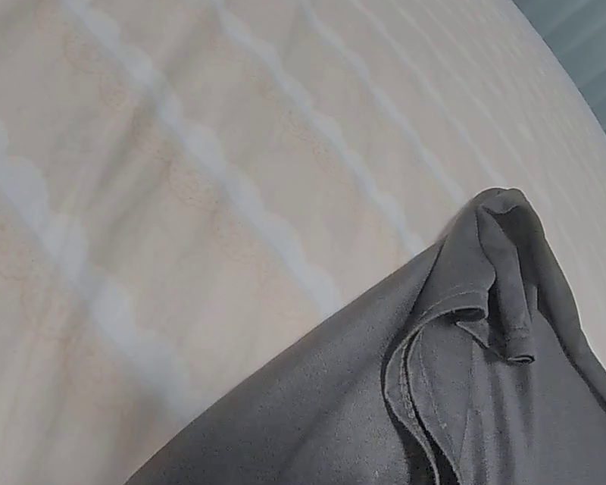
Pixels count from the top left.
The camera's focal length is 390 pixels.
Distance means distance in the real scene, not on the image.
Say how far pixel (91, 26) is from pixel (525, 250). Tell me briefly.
Looks like 29.1 centimeters.
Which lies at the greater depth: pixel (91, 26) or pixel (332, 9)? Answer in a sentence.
That would be pixel (332, 9).
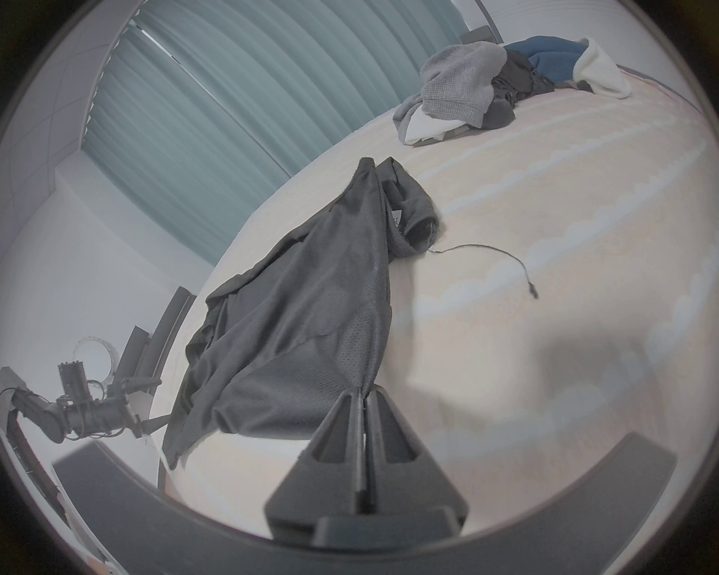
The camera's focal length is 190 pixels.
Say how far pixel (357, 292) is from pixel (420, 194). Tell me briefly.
Looks like 10.1 centimeters.
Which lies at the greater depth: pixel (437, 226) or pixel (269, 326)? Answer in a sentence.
That would be pixel (269, 326).
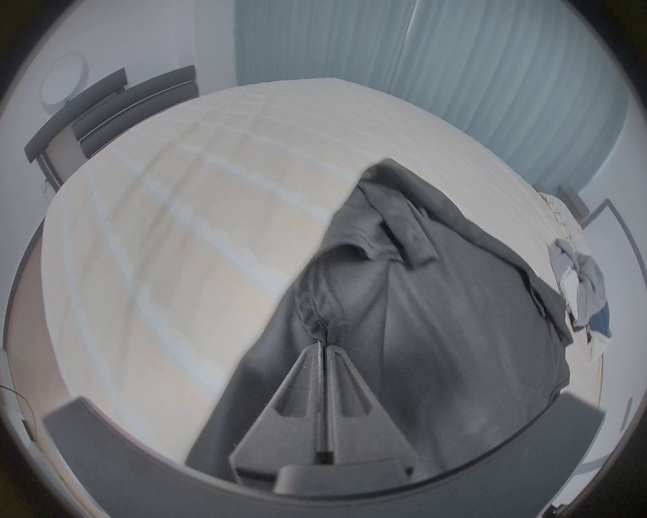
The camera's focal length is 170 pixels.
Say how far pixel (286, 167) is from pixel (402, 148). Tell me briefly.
Looks like 22.4 centimeters.
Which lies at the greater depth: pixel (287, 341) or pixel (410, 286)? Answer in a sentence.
That would be pixel (410, 286).
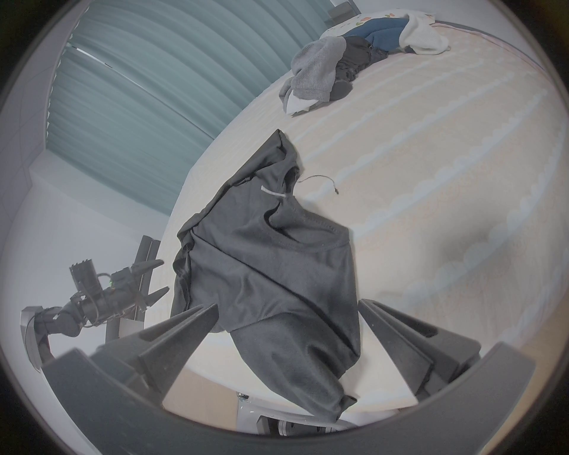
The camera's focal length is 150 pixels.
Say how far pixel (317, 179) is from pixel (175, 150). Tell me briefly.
Looks like 191.4 centimeters.
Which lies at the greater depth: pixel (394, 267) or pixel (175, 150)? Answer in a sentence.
That would be pixel (175, 150).
